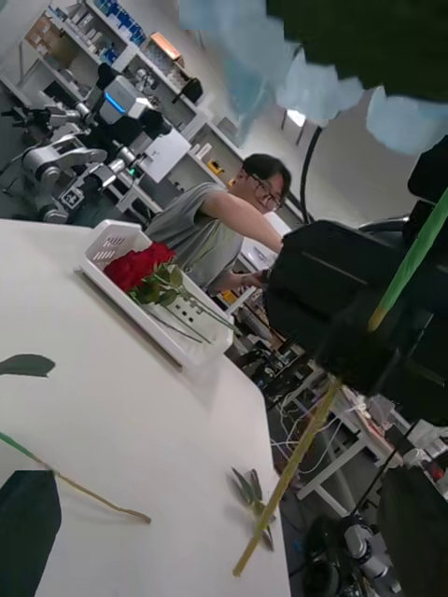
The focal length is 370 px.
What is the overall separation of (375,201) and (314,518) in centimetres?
406.9

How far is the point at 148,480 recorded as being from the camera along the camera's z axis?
0.442 meters

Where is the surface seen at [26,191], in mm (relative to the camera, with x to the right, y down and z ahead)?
(-1176, -646, 2187)

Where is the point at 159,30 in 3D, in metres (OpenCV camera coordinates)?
(-0.940, -4.031, 5.421)

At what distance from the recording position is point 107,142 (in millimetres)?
2186

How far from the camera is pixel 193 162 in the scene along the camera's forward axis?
18.767 feet

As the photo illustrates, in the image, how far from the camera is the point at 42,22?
17.439ft

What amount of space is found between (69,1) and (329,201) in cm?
471.5

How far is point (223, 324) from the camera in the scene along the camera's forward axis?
904 millimetres

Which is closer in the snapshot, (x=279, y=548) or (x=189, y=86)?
(x=279, y=548)

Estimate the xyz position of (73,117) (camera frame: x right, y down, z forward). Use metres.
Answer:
(-0.898, -1.101, 2.192)

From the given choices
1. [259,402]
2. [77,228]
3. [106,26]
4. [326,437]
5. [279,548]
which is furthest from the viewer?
[106,26]

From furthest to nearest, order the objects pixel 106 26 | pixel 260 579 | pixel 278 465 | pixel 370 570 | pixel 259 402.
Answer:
pixel 106 26
pixel 278 465
pixel 370 570
pixel 259 402
pixel 260 579

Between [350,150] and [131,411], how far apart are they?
17.128 ft

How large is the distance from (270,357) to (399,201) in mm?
4490

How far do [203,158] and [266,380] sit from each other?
16.624 feet

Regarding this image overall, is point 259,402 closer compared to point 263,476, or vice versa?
point 263,476

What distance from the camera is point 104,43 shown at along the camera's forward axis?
546.3 centimetres

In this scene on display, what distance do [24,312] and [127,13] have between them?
256.73 inches

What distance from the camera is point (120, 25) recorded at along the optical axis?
5353 mm

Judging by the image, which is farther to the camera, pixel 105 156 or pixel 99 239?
pixel 105 156

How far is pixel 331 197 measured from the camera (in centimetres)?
510.6

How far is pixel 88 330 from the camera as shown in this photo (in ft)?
1.996
